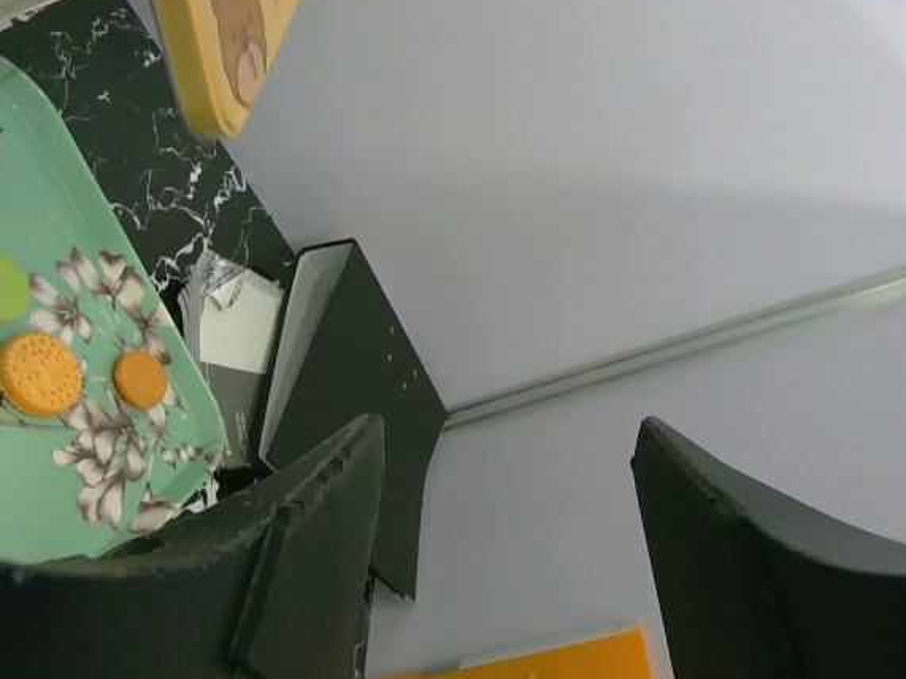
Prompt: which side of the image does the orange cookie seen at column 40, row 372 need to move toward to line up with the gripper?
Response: Right

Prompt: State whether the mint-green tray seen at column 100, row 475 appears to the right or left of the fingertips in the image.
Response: Left

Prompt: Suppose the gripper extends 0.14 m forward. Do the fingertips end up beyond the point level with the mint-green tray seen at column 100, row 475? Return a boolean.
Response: True

